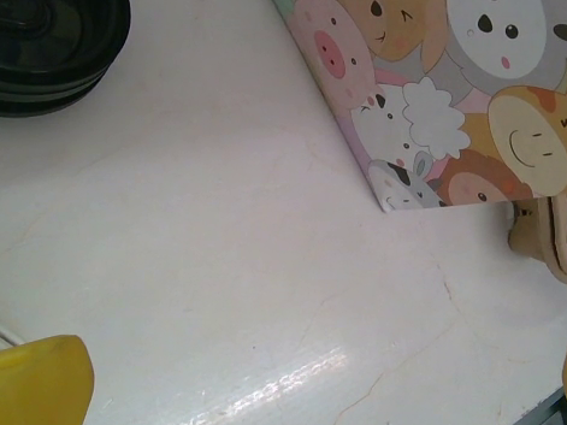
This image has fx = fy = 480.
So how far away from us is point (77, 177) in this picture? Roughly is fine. 23 cm
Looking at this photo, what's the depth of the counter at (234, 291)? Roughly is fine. 26 cm
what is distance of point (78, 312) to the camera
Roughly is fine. 23 cm
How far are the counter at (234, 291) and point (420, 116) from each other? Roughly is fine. 14 cm
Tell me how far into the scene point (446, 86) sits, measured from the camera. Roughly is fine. 20 cm
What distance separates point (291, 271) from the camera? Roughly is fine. 28 cm
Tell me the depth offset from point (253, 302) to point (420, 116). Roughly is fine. -4 cm
